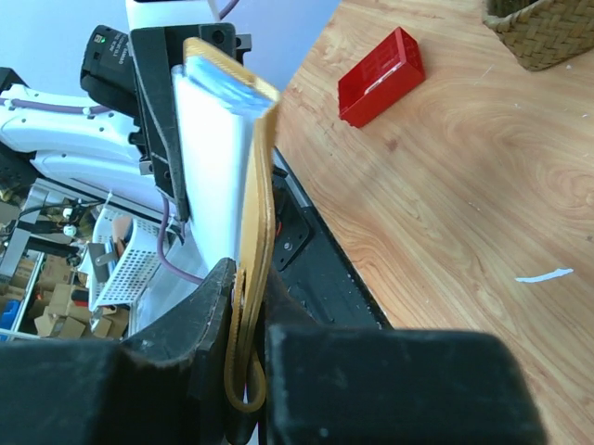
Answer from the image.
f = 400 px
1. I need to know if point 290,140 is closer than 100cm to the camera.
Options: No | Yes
Yes
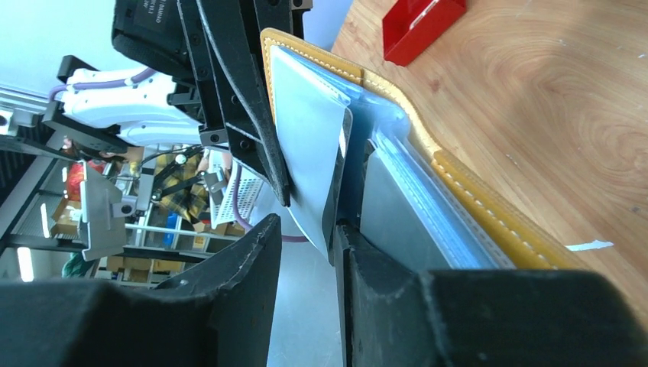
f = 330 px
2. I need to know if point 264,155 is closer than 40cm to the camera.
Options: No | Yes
Yes
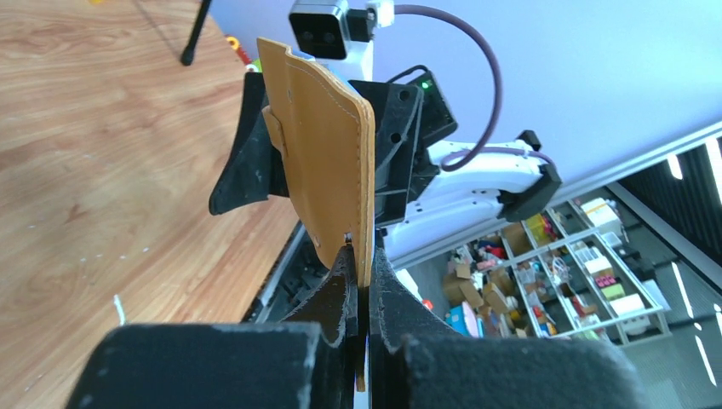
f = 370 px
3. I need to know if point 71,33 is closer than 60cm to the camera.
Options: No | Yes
Yes
